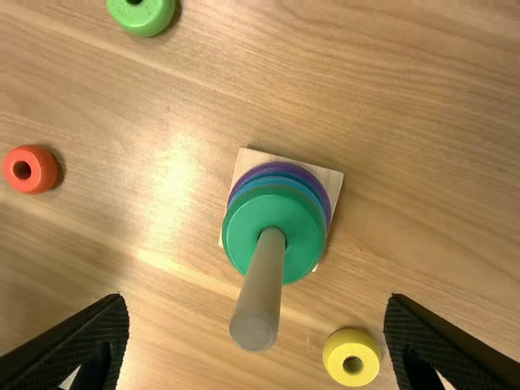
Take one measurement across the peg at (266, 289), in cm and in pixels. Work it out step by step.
Real span ≈ 1.3 cm
Edge pixels: (242, 286), (281, 292)
Span in the image = √((281 - 242)² + (292 - 286)²) = 39 px
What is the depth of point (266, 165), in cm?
23.4
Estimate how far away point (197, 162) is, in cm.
27.1
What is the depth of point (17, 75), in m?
0.28
